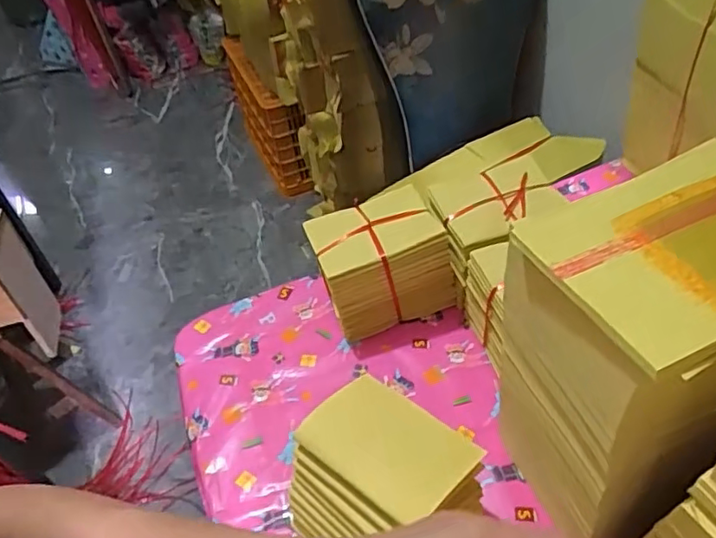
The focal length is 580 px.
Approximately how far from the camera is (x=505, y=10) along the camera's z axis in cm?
126.7

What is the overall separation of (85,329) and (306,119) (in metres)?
0.964

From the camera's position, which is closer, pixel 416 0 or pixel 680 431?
pixel 680 431

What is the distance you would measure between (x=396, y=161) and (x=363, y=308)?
974 millimetres

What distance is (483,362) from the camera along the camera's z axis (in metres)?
0.746

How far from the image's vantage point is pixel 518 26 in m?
1.319

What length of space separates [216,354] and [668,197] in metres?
0.586

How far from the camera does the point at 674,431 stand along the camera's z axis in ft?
1.401

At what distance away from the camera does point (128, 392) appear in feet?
5.569

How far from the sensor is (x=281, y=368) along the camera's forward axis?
2.533 feet

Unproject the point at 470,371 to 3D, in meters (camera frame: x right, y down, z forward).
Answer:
(0.144, 0.130, 0.740)

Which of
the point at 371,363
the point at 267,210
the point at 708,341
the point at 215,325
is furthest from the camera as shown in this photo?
the point at 267,210

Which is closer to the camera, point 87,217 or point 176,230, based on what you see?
point 176,230

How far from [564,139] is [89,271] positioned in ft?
5.346

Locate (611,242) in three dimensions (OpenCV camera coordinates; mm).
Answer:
(187, -20, 424)

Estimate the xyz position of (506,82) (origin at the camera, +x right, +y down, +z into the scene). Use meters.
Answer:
(0.373, -0.468, 1.447)

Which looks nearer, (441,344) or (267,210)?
(441,344)

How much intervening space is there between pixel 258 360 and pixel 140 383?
3.493 ft

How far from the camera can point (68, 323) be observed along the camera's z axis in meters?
1.866

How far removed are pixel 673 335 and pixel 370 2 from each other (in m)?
1.022

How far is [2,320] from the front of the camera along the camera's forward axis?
124.0cm

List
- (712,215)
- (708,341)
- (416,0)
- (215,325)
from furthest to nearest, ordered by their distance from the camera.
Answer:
(416,0), (215,325), (712,215), (708,341)

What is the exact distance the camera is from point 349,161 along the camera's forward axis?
1640 millimetres
